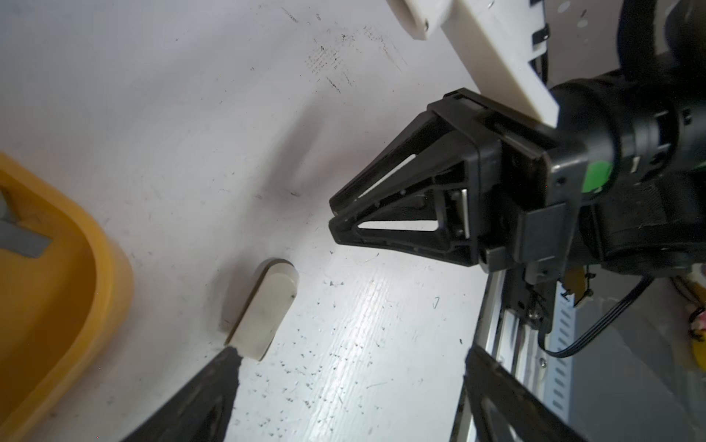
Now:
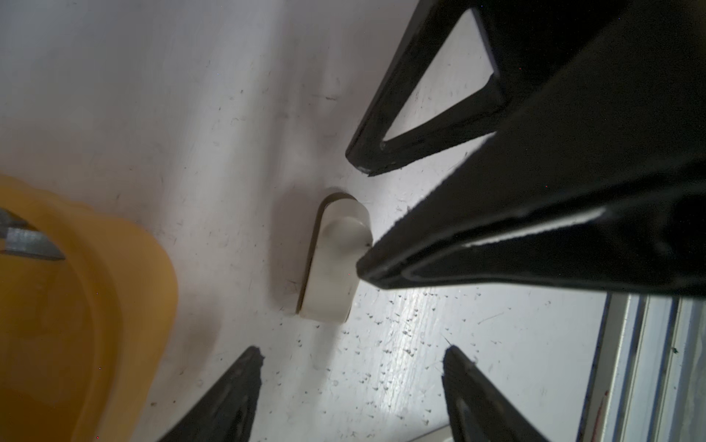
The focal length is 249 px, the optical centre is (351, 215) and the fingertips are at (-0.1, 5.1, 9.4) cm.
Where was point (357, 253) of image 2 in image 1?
[283, 301]
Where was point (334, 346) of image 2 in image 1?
[246, 386]
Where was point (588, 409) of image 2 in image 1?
out of view
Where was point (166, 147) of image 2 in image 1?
[162, 194]
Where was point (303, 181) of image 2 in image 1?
[259, 245]
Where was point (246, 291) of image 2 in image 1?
[185, 321]
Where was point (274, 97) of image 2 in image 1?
[255, 183]
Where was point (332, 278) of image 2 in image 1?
[263, 316]
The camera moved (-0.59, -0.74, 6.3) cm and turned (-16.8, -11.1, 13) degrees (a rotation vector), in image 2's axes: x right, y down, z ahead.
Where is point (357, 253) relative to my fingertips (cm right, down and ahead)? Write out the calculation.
Same point in image 1: (283, 301)
Lens distortion: small, but non-square pixels can throw off triangulation
Depth by eye ≈ 10.0 cm
Right of the camera = (x - centre x) × depth / focal length = (357 - 351) × 10.0 / 249 = 0.2 cm
Down from the camera = (y - centre y) × depth / focal length = (253 - 215) × 10.0 / 249 = 1.5 cm
From the fingertips = (right, down, depth) - fingertips = (0.2, 1.5, 10.0) - (-0.1, 5.1, 9.4) = (0.3, -3.6, 0.6) cm
If I closed now, would that point be between the fingertips? no
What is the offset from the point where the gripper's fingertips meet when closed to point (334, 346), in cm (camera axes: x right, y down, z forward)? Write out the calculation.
Same point in image 1: (246, 386)
Lens distortion: small
Corrected for the turn = (246, 386) rotated by (16.8, 11.1, -13) degrees = (335, 300)
Disparity in y = 300 - 346 = -46 px
Pixels from centre = 300 - 215 = 85 px
Depth = (focal length × move down - pixels from centre × move ahead) / disparity = (249 × (-0.74) - 85 × 6.3) / (-46) = (-184.26 - 535.5) / (-46) = -719.76 / (-46) = 15.6 cm
Right of the camera ≈ -1.1 cm
Down from the camera ≈ 7.7 cm
From the fingertips = (right, down, depth) - fingertips = (-1.1, 7.7, 15.6) - (-0.1, 5.1, 9.4) = (-1.0, 2.6, 6.2) cm
If I closed now, would that point be between the fingertips? no
